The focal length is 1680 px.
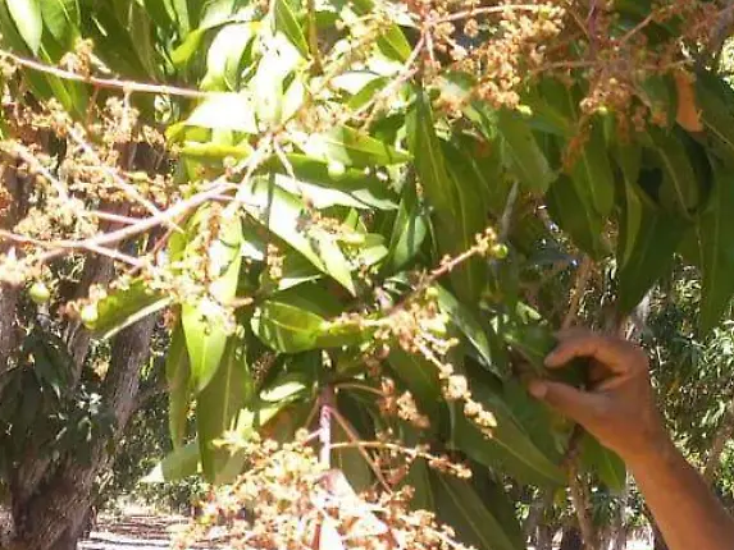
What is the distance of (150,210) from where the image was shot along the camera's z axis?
1.28 meters

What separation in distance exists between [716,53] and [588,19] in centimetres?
24

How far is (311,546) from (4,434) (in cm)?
518

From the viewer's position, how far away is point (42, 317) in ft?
22.3

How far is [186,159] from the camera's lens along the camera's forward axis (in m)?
1.32

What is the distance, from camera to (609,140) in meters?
1.58

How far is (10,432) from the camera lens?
614cm

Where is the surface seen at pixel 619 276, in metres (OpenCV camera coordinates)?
(0.27, 0.00, 1.78)

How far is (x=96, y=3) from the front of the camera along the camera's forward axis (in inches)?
70.5

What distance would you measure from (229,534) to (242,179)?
28cm

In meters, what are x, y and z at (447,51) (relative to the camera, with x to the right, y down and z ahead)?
(0.07, -0.19, 1.41)

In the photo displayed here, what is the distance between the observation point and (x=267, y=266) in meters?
1.27

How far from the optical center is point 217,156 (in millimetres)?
1295

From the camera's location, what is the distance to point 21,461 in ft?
20.5

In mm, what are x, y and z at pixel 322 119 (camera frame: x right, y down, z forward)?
(-34, -123, 1345)
